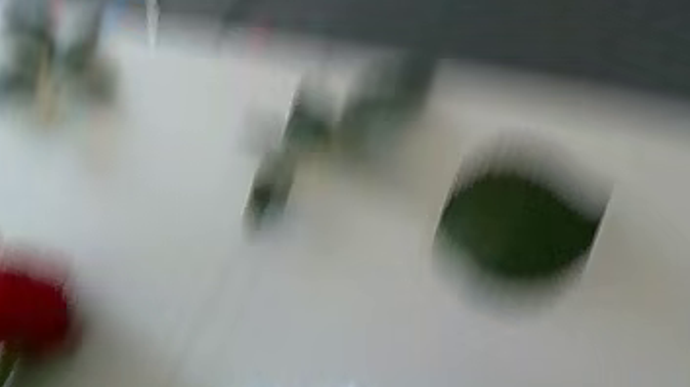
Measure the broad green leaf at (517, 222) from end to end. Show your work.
True span ≈ 8.6 cm
Opposite edges: (453, 190), (582, 255)
Apparent span = sqrt((582 - 453)^2 + (255 - 190)^2) = 144 px
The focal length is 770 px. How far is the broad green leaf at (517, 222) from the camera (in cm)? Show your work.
Distance = focal length * true span / apparent span = 770 * 8.6 / 144 = 46.0 cm
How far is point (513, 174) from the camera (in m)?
0.458
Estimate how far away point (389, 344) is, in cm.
45.8
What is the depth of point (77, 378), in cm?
48.7
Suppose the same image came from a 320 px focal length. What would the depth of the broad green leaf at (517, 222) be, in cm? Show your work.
Distance = focal length * true span / apparent span = 320 * 8.6 / 144 = 19.1 cm
